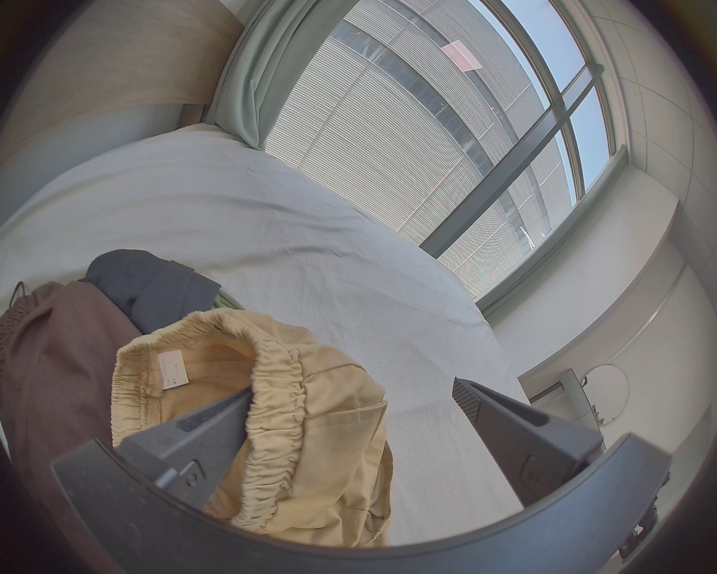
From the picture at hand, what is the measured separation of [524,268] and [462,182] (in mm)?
1107

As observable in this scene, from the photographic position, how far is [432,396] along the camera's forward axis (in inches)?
13.70

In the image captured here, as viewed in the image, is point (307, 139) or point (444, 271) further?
point (444, 271)

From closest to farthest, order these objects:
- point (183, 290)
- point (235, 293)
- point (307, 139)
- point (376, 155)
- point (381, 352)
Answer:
point (183, 290), point (235, 293), point (381, 352), point (307, 139), point (376, 155)

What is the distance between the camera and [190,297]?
6.22 inches

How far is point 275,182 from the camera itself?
0.557m

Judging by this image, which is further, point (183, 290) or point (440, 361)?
point (440, 361)

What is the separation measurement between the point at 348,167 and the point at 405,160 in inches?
13.58

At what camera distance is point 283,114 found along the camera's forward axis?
76.3cm

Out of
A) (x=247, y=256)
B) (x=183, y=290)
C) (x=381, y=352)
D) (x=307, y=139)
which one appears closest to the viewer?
(x=183, y=290)

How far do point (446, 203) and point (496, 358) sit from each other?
1044mm

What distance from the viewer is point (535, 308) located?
1473 mm

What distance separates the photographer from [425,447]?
0.835 feet

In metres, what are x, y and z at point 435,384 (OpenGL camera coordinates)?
(0.170, -0.212, -0.380)

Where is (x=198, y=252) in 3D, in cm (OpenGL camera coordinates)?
(-23.2, 5.1, -22.9)

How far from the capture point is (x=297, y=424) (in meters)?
0.077

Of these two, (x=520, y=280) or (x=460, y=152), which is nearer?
(x=460, y=152)

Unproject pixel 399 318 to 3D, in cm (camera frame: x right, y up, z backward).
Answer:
(10.2, -7.7, -47.1)

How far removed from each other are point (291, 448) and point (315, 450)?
14 mm

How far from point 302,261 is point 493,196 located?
138.5 centimetres

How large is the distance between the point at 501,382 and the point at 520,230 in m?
1.441

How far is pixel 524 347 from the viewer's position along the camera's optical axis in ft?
4.827

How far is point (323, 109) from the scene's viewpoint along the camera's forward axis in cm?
78.2
